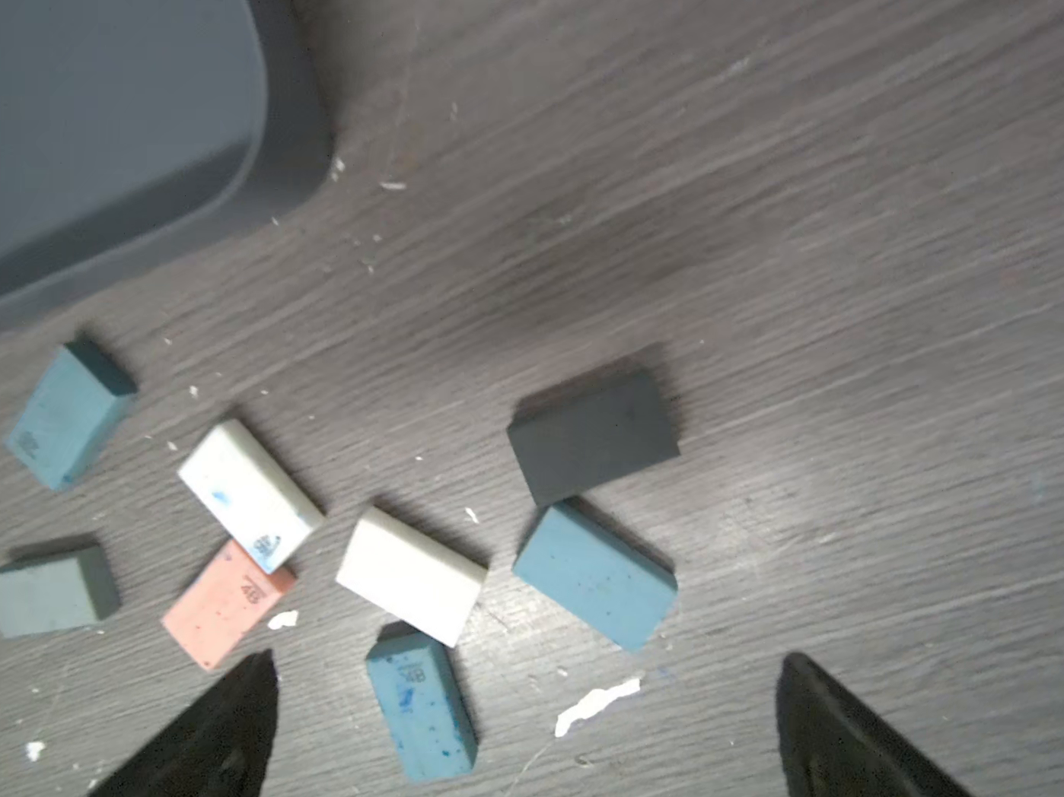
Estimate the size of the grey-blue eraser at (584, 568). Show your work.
True size: about 4.4 cm
Opposite edges: (533, 534), (661, 620)
Size in the image = sqrt((661 - 533)^2 + (620 - 534)^2) = 154 px
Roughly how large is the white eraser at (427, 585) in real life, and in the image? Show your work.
True size: about 4.4 cm
Opposite edges: (350, 543), (471, 609)
Size in the image = sqrt((471 - 350)^2 + (609 - 543)^2) = 138 px
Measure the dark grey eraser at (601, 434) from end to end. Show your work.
True size: about 4.5 cm
Opposite edges: (521, 467), (666, 409)
Size in the image = sqrt((666 - 521)^2 + (467 - 409)^2) = 156 px
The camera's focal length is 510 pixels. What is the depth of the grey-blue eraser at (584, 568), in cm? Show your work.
Depth = focal length * true size / size in the image = 510 * 4.4 / 154 = 14.6 cm
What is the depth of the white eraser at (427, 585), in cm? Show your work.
Depth = focal length * true size / size in the image = 510 * 4.4 / 138 = 16.3 cm
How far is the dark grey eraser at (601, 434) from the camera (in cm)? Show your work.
Depth = focal length * true size / size in the image = 510 * 4.5 / 156 = 14.7 cm
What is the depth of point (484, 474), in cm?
16.4
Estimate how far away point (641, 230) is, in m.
0.14
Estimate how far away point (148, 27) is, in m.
0.16
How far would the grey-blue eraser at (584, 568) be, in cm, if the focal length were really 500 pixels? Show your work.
Depth = focal length * true size / size in the image = 500 * 4.4 / 154 = 14.3 cm
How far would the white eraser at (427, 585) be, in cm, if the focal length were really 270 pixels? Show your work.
Depth = focal length * true size / size in the image = 270 * 4.4 / 138 = 8.6 cm
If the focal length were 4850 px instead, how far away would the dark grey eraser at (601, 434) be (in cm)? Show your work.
Depth = focal length * true size / size in the image = 4850 * 4.5 / 156 = 139.9 cm
